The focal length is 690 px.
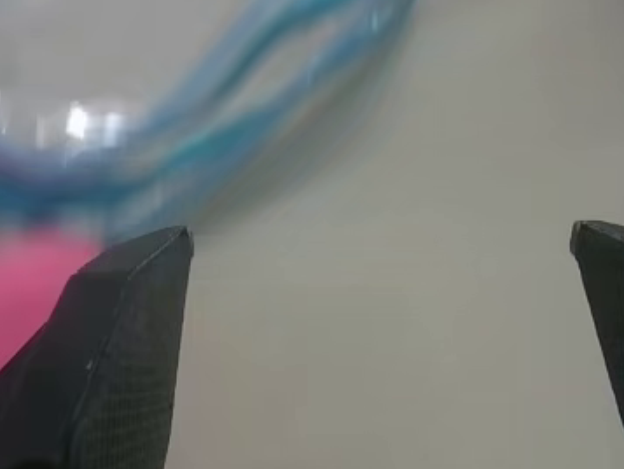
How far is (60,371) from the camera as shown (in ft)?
0.21

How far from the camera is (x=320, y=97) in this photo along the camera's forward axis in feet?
0.74

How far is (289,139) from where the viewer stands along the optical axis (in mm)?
213

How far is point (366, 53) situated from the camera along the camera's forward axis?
9.56 inches

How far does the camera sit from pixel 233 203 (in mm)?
194

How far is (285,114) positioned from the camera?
0.22m

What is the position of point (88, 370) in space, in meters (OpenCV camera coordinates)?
(-0.020, 0.012, 0.062)

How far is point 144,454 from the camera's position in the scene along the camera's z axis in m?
0.07

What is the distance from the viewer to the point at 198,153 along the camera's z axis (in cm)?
18.7

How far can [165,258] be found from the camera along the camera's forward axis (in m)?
0.09
